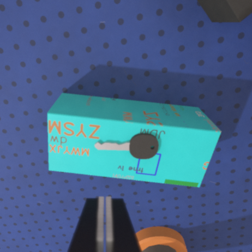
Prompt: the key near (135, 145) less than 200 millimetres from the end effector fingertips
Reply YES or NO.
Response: YES

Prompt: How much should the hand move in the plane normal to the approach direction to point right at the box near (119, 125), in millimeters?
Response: Right: 13 millimetres, up: 12 millimetres

